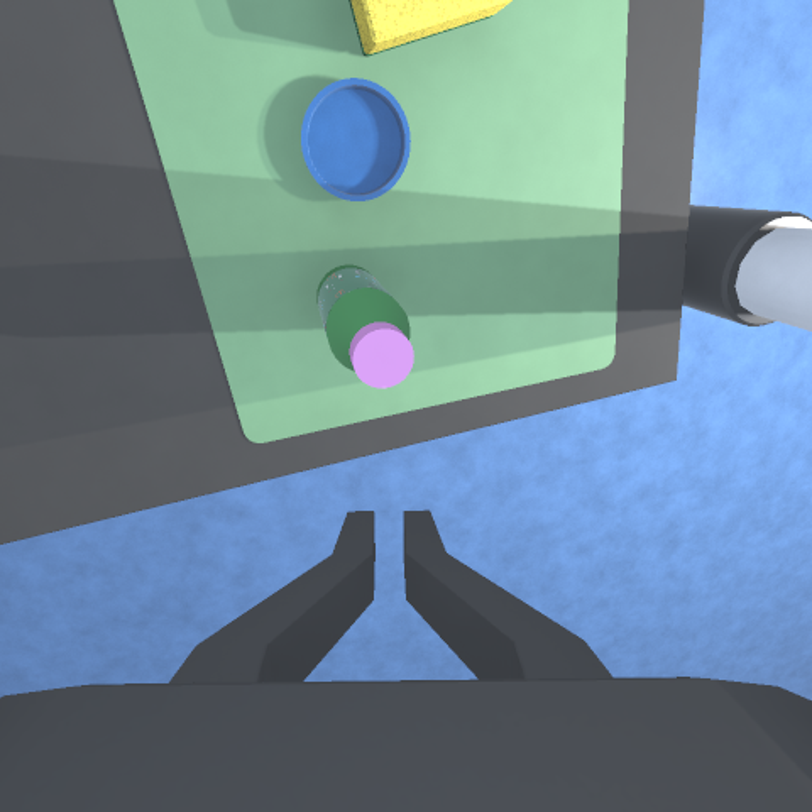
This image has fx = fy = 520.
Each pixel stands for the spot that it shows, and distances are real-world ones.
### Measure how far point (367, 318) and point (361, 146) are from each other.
Approx. 14.7 centimetres

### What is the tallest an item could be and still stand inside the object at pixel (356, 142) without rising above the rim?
Approx. 0.9 centimetres

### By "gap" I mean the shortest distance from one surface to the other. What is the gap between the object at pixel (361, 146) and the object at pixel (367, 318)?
Approx. 4.3 centimetres

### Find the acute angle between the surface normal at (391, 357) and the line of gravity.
Approx. 0 degrees

